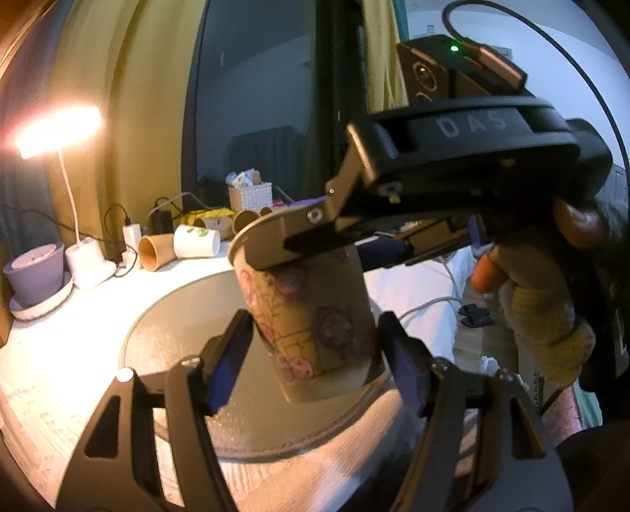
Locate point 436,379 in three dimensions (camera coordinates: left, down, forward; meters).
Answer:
(-0.041, 0.042, 0.065)

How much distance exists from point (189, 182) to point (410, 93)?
620 millimetres

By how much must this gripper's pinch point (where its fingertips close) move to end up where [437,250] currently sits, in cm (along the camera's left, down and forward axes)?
(-7.9, -3.7, 0.8)

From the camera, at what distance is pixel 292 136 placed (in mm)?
987

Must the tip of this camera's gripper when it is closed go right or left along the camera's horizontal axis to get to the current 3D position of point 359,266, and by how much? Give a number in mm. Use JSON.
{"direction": "right", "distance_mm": 22}

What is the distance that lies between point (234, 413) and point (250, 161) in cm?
83.1

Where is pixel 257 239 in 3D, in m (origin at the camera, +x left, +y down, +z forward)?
(0.023, -0.006, 0.097)

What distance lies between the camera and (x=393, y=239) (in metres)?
0.15

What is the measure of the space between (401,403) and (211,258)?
1.356 ft

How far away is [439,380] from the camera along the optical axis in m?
0.06

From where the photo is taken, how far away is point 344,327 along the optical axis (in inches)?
3.85

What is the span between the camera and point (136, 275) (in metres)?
0.37

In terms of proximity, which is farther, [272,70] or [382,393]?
[272,70]

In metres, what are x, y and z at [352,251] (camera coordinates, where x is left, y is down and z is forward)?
(-0.018, -0.002, 0.110)

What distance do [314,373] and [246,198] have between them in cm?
56.0

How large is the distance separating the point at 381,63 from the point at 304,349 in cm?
133.5

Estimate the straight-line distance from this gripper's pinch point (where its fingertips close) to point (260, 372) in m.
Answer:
0.10

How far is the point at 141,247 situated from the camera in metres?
0.39

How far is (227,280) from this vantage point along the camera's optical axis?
14.12 inches

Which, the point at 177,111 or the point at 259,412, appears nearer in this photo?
the point at 259,412

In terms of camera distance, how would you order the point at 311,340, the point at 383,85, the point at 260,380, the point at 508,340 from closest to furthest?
1. the point at 311,340
2. the point at 260,380
3. the point at 383,85
4. the point at 508,340

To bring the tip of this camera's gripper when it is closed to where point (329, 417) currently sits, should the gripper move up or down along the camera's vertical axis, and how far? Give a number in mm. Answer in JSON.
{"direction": "down", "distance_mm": 86}

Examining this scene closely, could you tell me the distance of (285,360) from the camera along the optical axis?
9.8 cm

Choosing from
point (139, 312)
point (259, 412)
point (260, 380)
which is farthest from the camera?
point (139, 312)

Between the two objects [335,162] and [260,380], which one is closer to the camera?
[260,380]

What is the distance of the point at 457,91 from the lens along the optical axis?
7.6cm

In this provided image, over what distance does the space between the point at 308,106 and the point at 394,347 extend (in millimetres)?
1192
